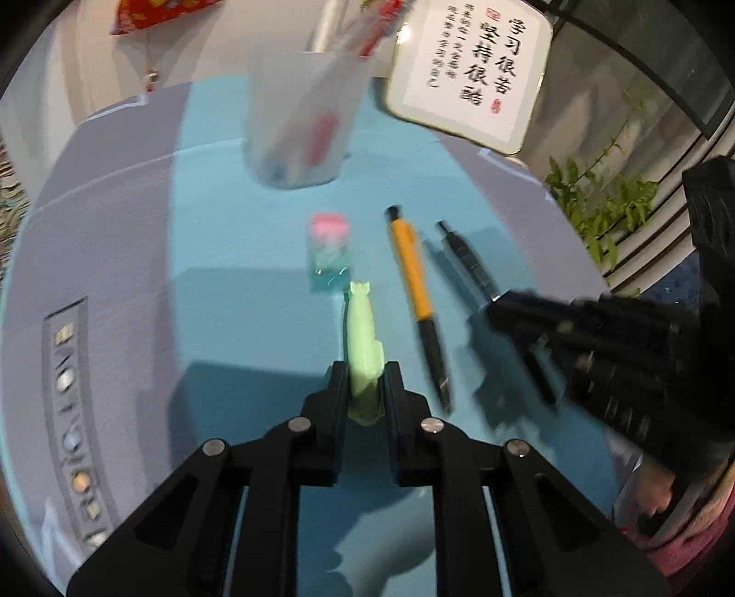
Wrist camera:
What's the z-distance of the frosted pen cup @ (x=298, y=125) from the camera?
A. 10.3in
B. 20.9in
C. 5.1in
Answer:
C. 5.1in
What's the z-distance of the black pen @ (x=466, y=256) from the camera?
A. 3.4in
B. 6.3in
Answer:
B. 6.3in
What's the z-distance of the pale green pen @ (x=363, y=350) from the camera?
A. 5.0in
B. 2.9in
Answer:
A. 5.0in
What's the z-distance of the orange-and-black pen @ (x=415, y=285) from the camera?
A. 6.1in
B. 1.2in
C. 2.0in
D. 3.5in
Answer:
A. 6.1in
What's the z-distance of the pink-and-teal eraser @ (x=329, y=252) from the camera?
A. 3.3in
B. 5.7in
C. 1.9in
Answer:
B. 5.7in
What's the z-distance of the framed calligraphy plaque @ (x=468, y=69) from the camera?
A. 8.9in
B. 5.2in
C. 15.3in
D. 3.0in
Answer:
A. 8.9in
